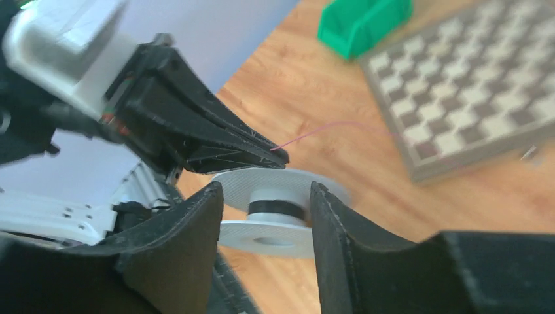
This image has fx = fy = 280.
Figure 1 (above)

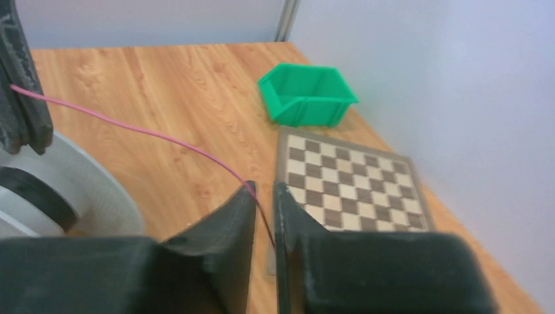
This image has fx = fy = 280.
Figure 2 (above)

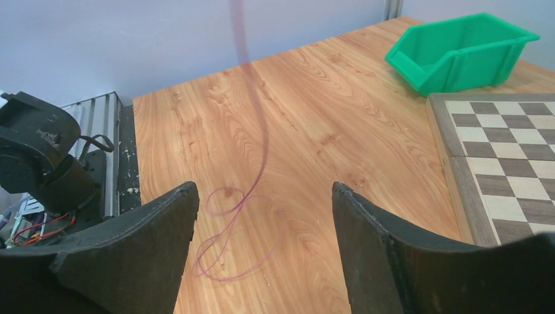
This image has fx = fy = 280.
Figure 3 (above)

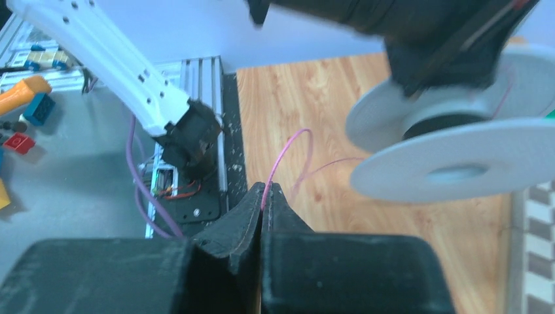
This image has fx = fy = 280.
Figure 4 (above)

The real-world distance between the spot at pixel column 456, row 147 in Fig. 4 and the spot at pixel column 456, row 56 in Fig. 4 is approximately 6.5cm.
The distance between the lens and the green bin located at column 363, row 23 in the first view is 52.3cm.
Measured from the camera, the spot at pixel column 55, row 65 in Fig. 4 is 65.7cm away.
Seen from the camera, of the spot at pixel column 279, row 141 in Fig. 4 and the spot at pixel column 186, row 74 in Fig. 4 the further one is the spot at pixel column 186, row 74 in Fig. 4.
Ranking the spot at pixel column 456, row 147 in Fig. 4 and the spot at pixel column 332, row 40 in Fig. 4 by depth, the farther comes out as the spot at pixel column 332, row 40 in Fig. 4.
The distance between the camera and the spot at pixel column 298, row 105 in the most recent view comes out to 58.7cm.
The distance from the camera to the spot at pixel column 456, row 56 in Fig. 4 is 19.5cm.
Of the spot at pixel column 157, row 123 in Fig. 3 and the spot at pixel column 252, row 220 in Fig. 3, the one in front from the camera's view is the spot at pixel column 252, row 220 in Fig. 3.
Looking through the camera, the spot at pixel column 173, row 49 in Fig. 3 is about 60.3cm away.
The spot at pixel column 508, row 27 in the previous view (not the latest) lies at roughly 45.0cm from the camera.
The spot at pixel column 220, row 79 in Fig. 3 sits 60.5cm from the camera.
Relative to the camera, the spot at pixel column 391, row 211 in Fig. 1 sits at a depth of 41.6cm.
